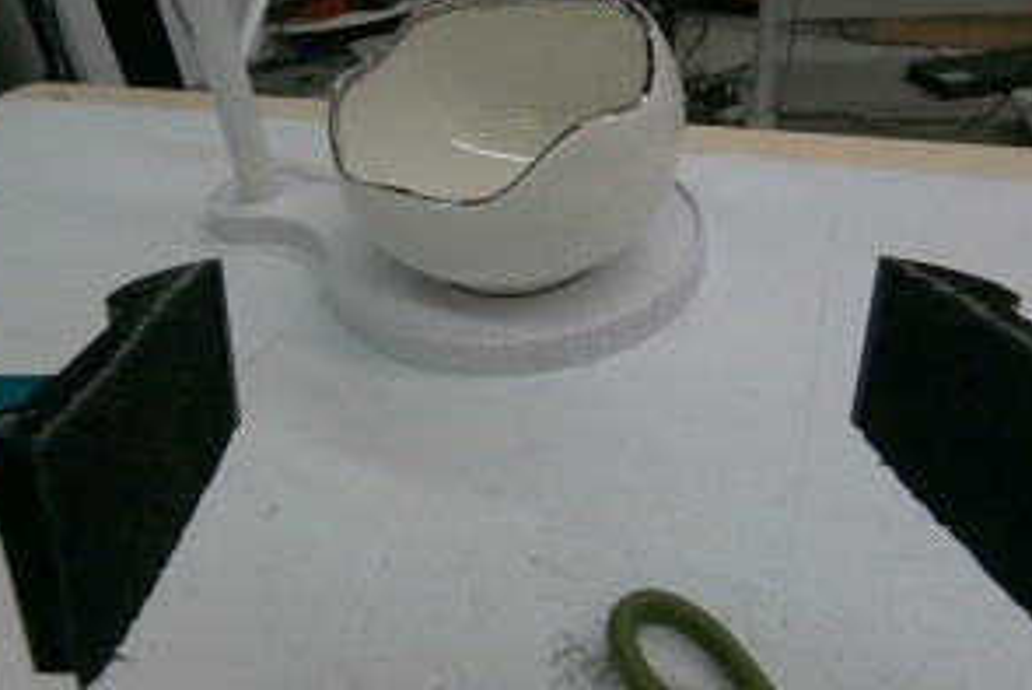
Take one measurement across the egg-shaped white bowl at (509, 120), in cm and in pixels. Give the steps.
Physical size ≈ 12.2 cm
Edges: (341, 183), (680, 98)
Size in the image = √((680 - 341)² + (183 - 98)²) = 349 px
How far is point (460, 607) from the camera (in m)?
0.204
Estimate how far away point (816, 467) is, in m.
0.227
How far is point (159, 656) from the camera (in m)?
0.202
